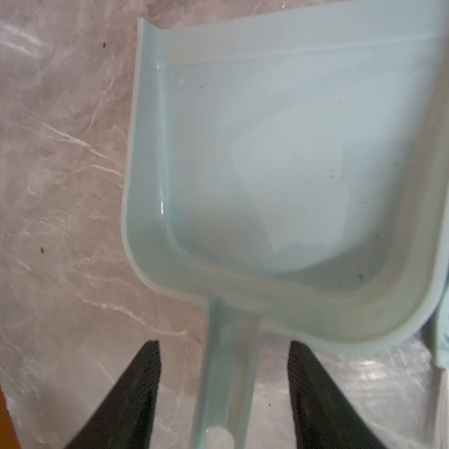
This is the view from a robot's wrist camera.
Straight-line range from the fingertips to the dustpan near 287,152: 3.1 in.
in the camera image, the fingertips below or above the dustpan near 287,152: Below.
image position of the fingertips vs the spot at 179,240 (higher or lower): Lower.
